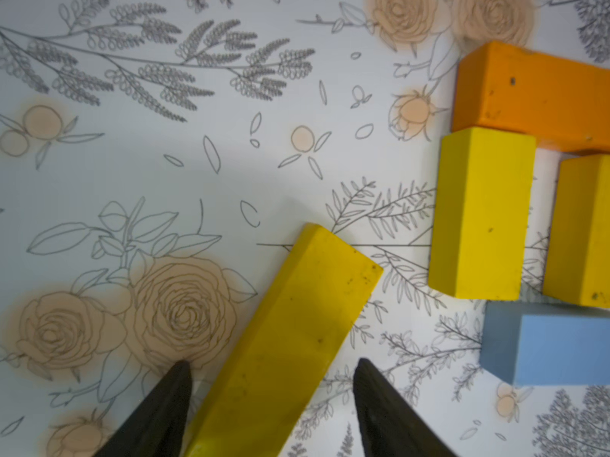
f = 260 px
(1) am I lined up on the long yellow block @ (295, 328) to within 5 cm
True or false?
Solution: True
